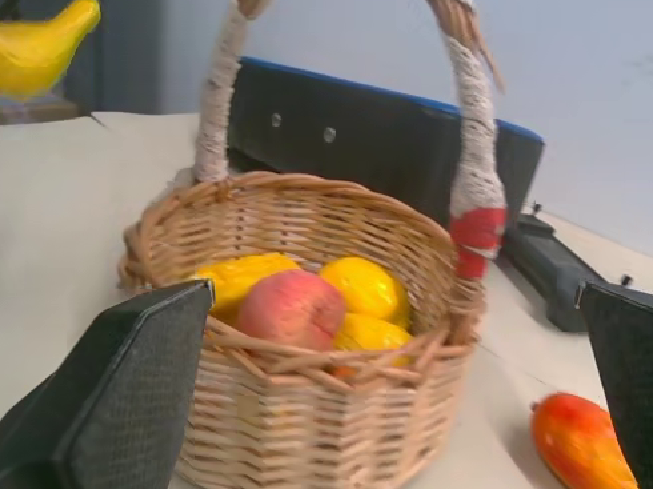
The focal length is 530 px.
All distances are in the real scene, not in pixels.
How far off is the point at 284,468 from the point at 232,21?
23.2 cm

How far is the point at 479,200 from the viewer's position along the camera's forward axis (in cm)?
22.4

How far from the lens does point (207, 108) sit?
0.32 metres

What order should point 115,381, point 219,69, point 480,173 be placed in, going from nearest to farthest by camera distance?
1. point 115,381
2. point 480,173
3. point 219,69

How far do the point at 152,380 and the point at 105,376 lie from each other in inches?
0.45

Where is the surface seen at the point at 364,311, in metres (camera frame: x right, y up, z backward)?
(0.026, -0.045, -0.356)

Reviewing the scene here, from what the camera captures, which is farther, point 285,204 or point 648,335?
point 285,204

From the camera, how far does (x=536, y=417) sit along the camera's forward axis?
31.8 cm

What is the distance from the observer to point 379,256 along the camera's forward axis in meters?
0.40

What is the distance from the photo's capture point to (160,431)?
7.6 centimetres

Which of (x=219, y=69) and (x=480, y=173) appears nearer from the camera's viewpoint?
(x=480, y=173)

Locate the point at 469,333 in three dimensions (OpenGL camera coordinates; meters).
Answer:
(0.068, -0.042, -0.244)

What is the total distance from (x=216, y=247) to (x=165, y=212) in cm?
6.3

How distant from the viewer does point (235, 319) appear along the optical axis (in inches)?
13.19

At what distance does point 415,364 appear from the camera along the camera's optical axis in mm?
223

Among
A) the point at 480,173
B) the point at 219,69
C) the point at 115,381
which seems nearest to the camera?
the point at 115,381

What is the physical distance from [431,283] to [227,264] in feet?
0.45

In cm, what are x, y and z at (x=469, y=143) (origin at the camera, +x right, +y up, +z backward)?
(6.0, 4.2, -22.0)

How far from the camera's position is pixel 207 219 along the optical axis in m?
0.35

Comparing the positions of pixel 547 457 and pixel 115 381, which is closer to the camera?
pixel 115 381

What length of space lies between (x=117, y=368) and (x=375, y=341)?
10.33 inches

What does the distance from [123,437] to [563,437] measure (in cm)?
29.5

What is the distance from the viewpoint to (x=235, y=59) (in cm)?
30.8
